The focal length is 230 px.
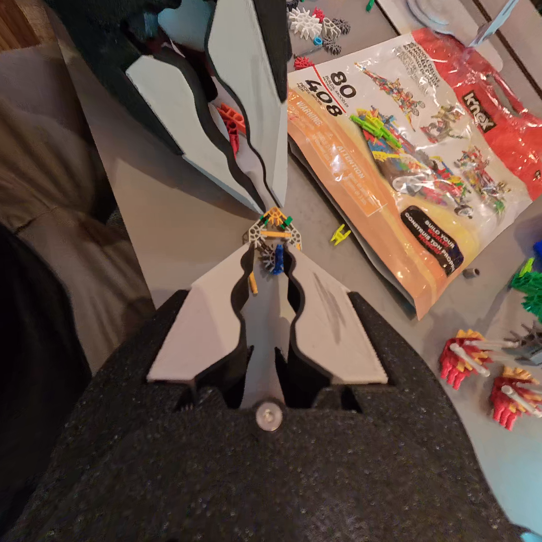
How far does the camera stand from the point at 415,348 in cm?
18.6

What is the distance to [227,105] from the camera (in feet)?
0.632

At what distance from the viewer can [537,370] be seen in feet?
0.692

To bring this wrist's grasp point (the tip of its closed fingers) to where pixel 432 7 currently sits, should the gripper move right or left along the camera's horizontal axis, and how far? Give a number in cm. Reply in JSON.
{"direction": "right", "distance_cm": 21.8}

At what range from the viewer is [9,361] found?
0.491 ft

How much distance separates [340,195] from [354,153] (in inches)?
1.96

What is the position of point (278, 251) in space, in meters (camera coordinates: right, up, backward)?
(0.006, 0.014, -0.168)

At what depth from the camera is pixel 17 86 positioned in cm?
26.2

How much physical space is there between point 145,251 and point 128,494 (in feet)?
0.460

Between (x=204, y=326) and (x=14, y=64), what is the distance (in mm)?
431

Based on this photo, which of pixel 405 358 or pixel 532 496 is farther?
pixel 532 496

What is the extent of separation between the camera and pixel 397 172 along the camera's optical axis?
0.224 meters

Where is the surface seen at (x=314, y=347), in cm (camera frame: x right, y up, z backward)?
(1.4, -2.4, -7.2)

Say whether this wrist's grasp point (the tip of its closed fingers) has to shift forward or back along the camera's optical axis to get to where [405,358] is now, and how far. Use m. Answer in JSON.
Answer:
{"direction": "back", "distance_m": 0.083}

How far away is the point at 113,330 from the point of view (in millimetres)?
223

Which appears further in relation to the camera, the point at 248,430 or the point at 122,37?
the point at 122,37

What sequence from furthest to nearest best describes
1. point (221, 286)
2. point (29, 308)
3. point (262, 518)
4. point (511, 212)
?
point (511, 212) > point (29, 308) > point (221, 286) > point (262, 518)

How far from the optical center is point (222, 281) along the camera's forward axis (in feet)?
0.328

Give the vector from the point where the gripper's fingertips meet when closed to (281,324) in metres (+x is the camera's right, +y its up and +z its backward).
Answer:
(0.007, -0.054, -0.013)

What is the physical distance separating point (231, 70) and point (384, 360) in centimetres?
13.5

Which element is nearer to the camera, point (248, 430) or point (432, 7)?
point (248, 430)

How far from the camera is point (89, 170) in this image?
0.963 feet

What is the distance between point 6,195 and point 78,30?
22.6 cm

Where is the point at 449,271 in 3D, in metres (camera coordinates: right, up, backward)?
(0.154, -0.001, -0.197)

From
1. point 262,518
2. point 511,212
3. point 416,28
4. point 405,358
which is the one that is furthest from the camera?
point 416,28

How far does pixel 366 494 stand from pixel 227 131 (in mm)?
224

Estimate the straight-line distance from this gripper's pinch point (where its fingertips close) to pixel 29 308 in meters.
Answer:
0.192
